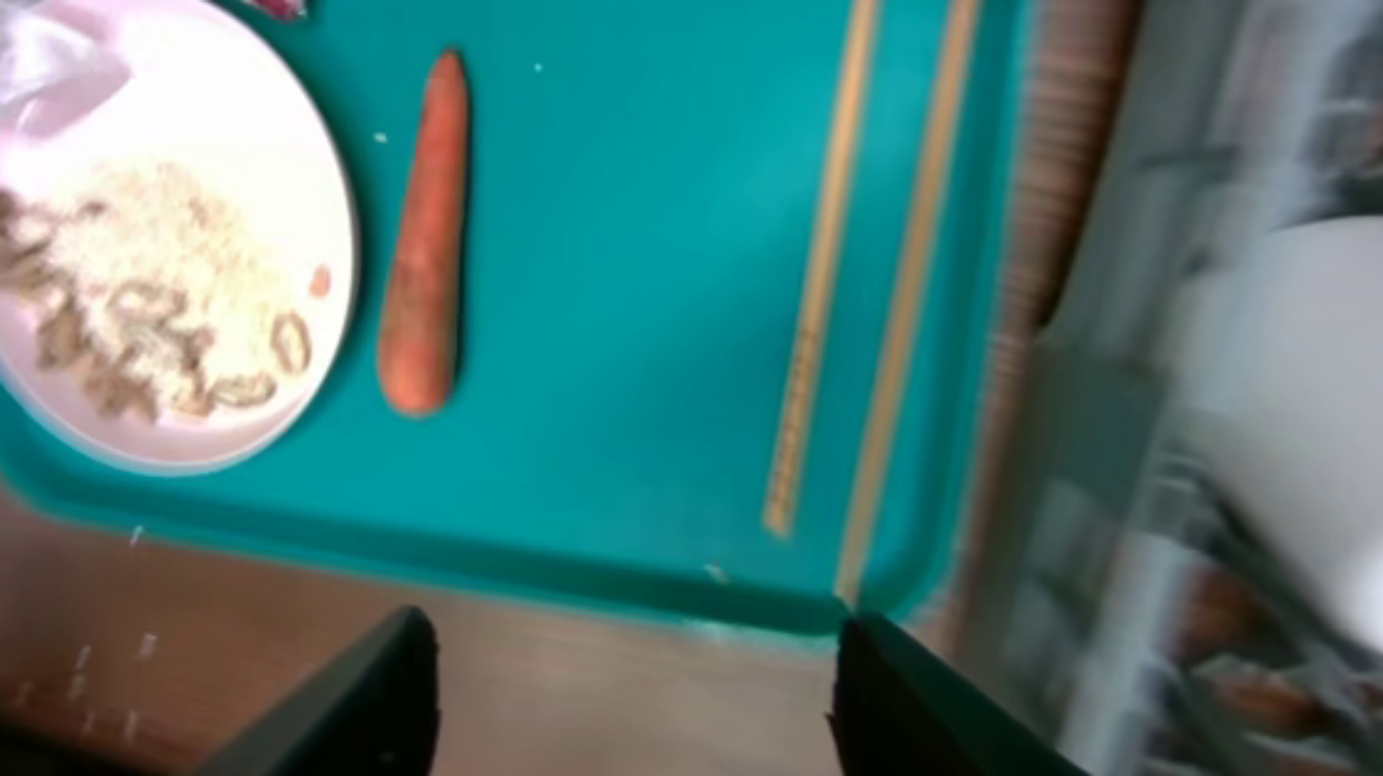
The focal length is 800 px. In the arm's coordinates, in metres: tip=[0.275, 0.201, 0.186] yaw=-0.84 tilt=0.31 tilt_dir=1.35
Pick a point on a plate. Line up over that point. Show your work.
Plate: pixel (212, 114)
Where the gripper would land: (739, 362)
Error right in the picture ≈ -0.203 m
Error up in the picture ≈ 0.090 m
Picture right, in the arm's axes = (cos(yaw), sin(yaw)) = (cos(-0.84), sin(-0.84)) = (0.667, -0.745)
Picture up, in the arm's axes = (-sin(yaw), cos(yaw)) = (0.745, 0.667)
Move = error right × picture right + error up × picture up = -0.203 × (0.667, -0.745) + 0.090 × (0.745, 0.667) = (-0.068, 0.211) m
Goal = tip + move = (0.275, 0.201) + (-0.068, 0.211) = (0.207, 0.412) m
Length of the move = √((-0.068)² + 0.211²) = 0.222 m
Lined up before the move (within 0.02 m)? 0.222 ≥ 0.02, so no
